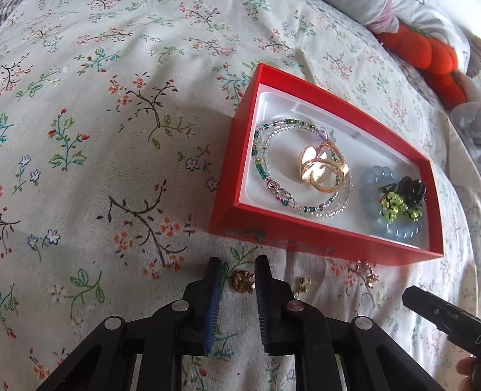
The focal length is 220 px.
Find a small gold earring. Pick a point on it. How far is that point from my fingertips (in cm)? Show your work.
Where the fingertips would meet: pixel (240, 260), depth ≈ 13.1 cm
Small gold earring: pixel (242, 281), depth ≈ 12.7 cm
Ahead = object depth − fingertip depth = 12.7 − 13.1 = -0.4 cm
Right of the fingertips ≈ 0.1 cm
Down from the fingertips ≈ 1.3 cm
Total distance = √(ahead² + right² + down²) = √((-0.4)² + 0.1² + 1.3²) = 1.4 cm
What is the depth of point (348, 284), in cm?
14.5
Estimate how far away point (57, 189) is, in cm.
9.8
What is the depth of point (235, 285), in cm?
12.5
